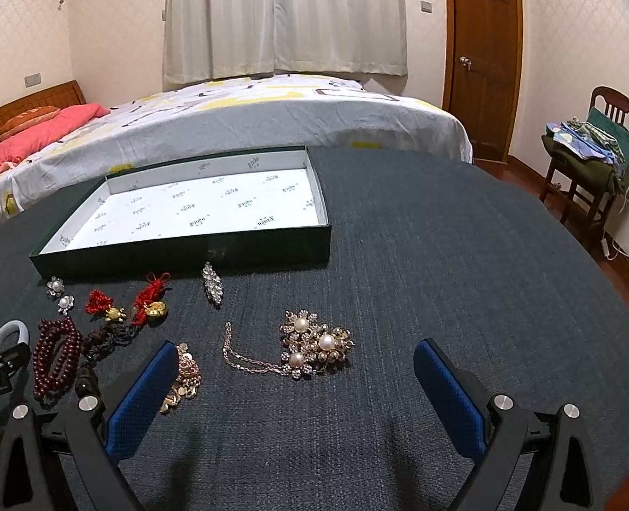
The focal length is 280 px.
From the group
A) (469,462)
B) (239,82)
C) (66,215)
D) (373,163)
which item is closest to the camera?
(469,462)

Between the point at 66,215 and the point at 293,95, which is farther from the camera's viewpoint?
the point at 293,95

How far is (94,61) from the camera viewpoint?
4.242 ft

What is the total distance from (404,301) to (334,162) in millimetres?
307

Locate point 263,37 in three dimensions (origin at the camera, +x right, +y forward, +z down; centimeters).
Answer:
(-30.0, 141.3, -140.7)

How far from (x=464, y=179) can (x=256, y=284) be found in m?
0.378

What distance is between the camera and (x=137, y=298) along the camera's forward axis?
0.188 meters

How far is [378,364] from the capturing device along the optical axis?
0.536 feet

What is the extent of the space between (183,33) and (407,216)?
200.8cm

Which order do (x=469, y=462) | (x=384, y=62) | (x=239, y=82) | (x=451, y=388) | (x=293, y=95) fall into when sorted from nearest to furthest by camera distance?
(x=451, y=388)
(x=469, y=462)
(x=293, y=95)
(x=239, y=82)
(x=384, y=62)

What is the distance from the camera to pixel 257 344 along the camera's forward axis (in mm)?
176

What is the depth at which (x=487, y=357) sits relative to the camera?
6.35 inches

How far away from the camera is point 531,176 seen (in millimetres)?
1903

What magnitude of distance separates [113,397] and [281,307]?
14.5 cm

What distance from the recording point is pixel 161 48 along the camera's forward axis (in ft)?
4.587

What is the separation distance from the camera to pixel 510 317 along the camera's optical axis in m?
0.187

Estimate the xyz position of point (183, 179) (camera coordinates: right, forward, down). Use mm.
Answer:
(-194, 381, -115)

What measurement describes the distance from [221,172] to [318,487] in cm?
38.9

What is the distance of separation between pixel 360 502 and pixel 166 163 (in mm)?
443

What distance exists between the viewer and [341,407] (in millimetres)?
142

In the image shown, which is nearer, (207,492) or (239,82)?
(207,492)

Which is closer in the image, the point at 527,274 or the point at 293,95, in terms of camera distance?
the point at 527,274

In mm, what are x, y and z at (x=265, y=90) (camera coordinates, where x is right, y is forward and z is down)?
(-148, 795, -531)
